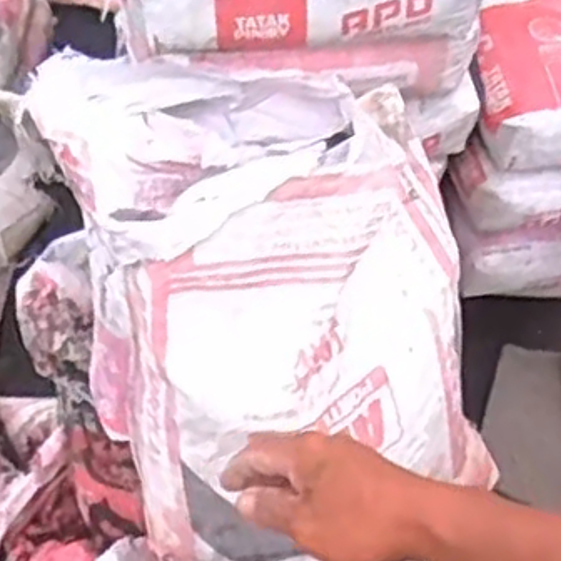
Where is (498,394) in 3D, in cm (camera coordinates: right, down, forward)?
(29.3, 15.3, 134.9)

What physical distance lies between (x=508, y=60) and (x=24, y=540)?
0.867 m

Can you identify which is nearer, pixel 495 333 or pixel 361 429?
pixel 361 429

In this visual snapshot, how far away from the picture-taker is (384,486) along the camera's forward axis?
1.732ft

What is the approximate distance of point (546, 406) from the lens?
1.300m

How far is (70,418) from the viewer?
4.070 ft

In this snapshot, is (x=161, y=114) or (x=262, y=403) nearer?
(x=262, y=403)

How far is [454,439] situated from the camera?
3.584 feet

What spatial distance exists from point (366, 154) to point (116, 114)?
0.269 metres

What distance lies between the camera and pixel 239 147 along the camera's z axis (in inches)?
40.39

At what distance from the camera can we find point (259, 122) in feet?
3.534

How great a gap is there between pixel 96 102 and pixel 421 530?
62.1cm

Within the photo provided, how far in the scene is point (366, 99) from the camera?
0.988 meters

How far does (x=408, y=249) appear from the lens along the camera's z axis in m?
1.028

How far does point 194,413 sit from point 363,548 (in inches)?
16.12

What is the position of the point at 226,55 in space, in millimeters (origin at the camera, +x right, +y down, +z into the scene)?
(-56, -233, 1019)

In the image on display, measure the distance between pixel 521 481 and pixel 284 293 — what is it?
1.990 feet

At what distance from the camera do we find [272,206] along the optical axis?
846 mm

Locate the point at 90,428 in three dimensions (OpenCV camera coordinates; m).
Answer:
(-0.230, 0.179, 1.225)

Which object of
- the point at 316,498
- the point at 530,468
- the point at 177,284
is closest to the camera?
the point at 316,498

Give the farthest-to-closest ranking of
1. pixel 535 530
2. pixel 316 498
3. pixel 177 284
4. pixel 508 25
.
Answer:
pixel 508 25 → pixel 177 284 → pixel 316 498 → pixel 535 530

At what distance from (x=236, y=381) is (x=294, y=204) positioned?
0.554 ft

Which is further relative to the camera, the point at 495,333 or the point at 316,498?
the point at 495,333
